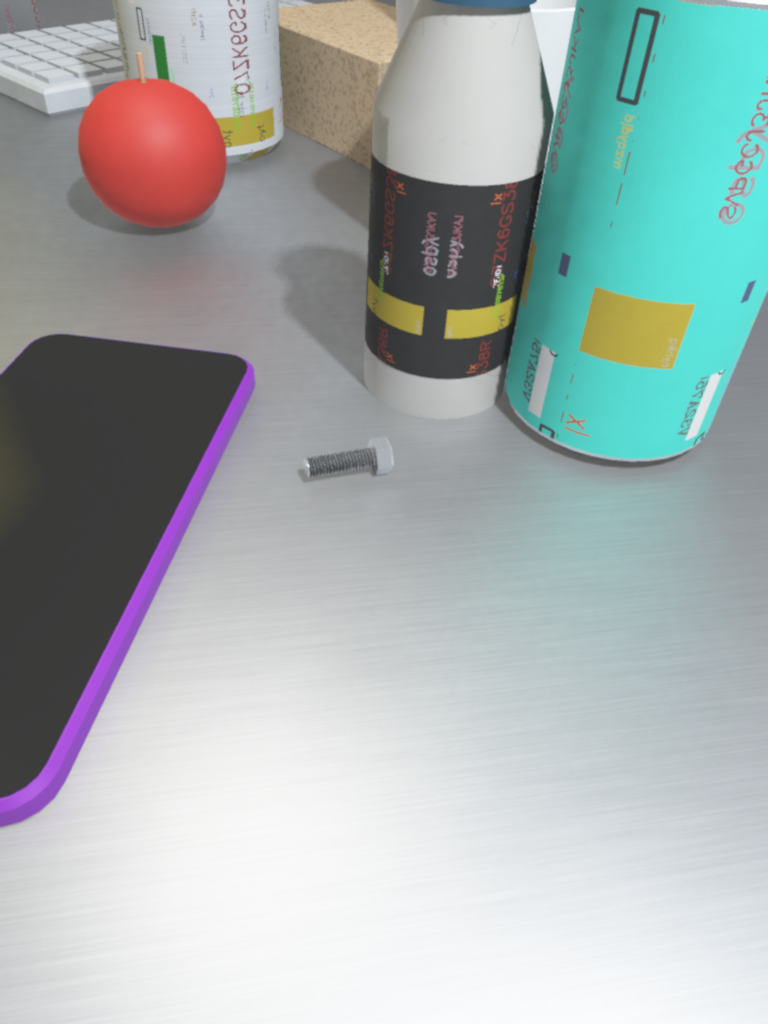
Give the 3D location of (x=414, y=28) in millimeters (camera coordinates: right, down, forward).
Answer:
(7, -118, 185)

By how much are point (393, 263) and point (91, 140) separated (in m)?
0.166

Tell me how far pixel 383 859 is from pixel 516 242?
159mm

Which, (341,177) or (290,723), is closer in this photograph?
(290,723)

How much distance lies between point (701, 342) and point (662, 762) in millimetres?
108

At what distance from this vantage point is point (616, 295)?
0.194m

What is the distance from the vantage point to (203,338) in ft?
0.892

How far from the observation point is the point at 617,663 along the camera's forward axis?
17.6 centimetres

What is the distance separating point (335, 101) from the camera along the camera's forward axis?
40.3 centimetres

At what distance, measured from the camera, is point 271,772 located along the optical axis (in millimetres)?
153

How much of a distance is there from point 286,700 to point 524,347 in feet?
0.414

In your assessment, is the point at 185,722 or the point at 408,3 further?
the point at 408,3

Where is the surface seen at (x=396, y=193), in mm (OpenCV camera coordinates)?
(3, -84, 201)

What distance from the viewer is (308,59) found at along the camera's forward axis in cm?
40.7

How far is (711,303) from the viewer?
0.191m

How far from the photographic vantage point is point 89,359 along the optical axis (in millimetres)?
243

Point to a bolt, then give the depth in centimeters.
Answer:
[353,460], 21.6 centimeters

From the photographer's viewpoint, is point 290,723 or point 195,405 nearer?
point 290,723
